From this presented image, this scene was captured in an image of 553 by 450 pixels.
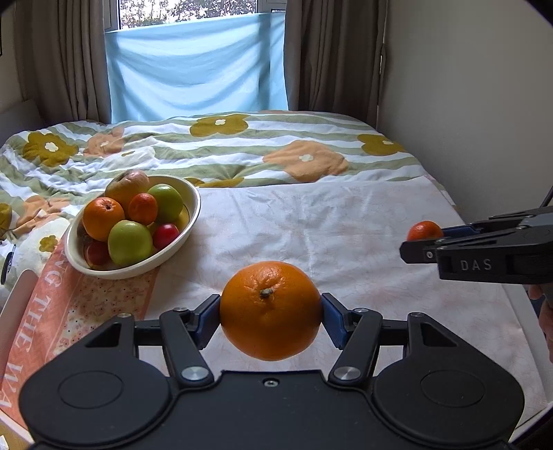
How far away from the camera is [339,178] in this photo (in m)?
0.79

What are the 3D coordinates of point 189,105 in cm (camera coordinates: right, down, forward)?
(-50.0, -83.0, 137.1)

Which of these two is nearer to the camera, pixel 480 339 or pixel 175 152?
pixel 480 339

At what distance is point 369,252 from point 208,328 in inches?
9.62

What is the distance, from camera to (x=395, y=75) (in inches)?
40.98

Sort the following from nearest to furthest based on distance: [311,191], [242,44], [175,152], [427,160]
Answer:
[311,191] < [175,152] < [427,160] < [242,44]

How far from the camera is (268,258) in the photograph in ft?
0.96

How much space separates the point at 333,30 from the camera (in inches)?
40.24

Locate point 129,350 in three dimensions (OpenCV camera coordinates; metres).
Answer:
(-0.047, 0.036, 0.070)

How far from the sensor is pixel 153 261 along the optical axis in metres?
0.24

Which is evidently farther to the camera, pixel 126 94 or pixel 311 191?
pixel 126 94

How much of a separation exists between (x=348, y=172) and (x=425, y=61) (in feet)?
2.39

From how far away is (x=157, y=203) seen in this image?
296mm

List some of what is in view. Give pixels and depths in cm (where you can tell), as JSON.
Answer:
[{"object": "bowl", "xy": [188, 221]}, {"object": "big orange", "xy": [270, 310], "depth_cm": 12.1}]

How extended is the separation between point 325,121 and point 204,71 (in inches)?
31.51

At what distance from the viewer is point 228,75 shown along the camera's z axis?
129.3cm

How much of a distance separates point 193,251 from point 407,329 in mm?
259

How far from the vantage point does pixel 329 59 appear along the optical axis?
1.16 meters
